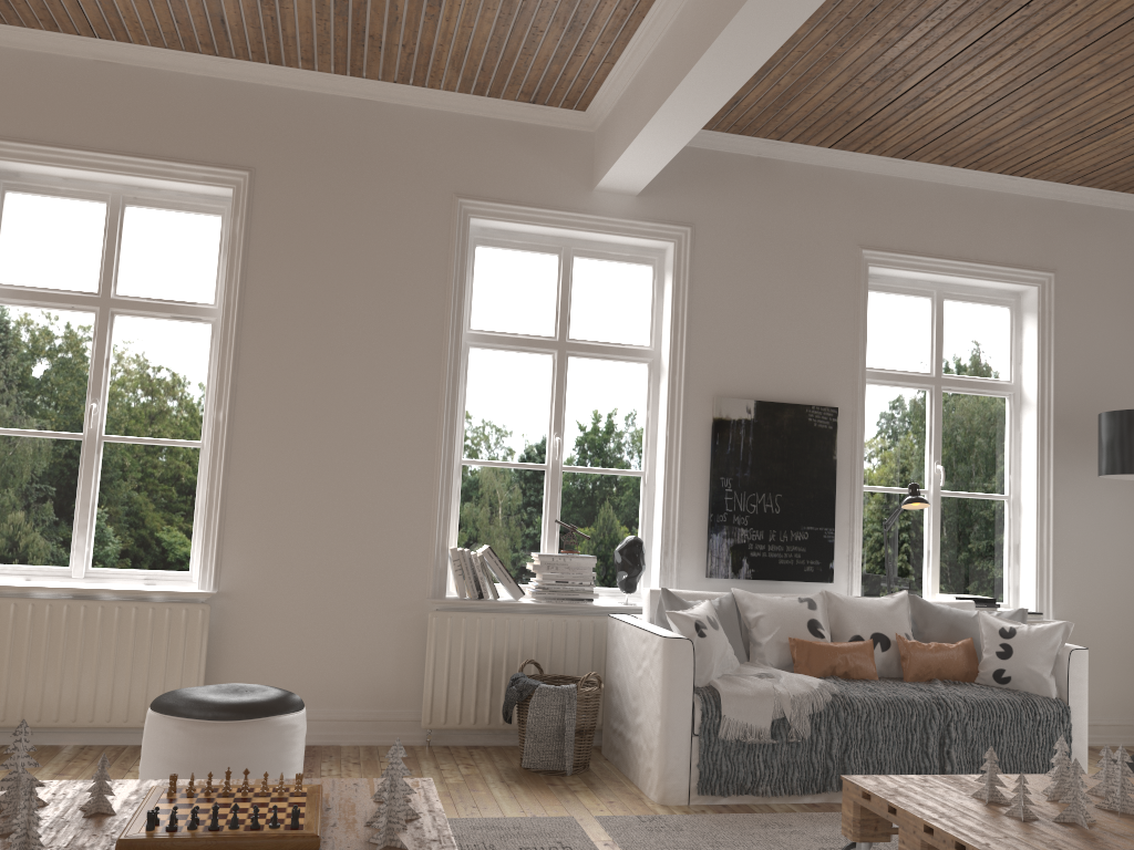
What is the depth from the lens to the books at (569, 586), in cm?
479.7
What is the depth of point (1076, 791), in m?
2.706
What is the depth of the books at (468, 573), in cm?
469.6
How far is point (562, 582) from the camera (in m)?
4.795
